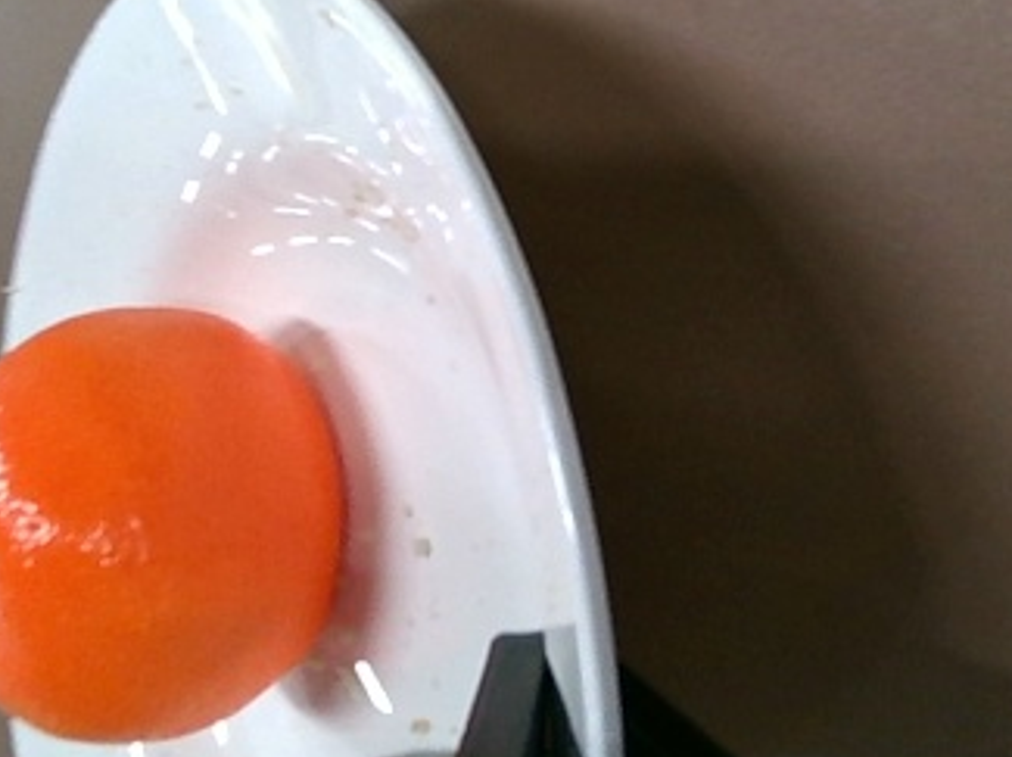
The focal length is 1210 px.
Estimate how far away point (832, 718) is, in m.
0.186
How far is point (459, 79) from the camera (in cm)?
21.2
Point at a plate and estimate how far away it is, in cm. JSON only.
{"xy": [256, 157], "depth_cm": 20.4}
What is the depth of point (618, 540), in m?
0.205
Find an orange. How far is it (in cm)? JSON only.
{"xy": [138, 546], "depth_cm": 18.0}
